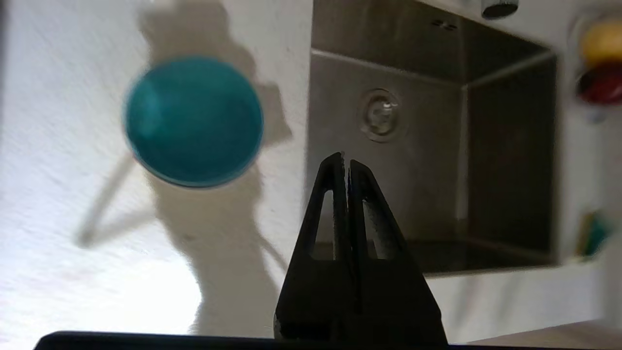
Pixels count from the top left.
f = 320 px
Q1. the light blue bowl seen at (x=193, y=113), width
[millimetres] No need to be exact.
A1. 112 mm

Q2. What is the depth value of the light blue bowl seen at (x=193, y=113)? [millimetres] No need to be exact.
A2. 297 mm

